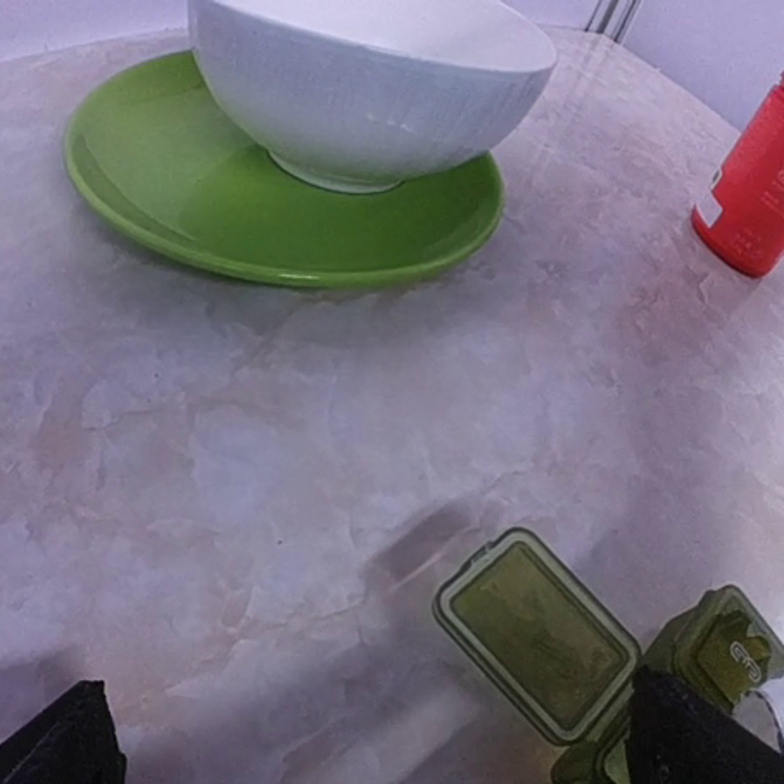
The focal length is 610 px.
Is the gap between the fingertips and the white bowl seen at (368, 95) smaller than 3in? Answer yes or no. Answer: No
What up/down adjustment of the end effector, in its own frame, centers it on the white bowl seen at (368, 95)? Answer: 3.9in up
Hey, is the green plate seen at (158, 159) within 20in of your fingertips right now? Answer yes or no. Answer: Yes
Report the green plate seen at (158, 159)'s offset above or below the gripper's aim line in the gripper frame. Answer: 3.3in up
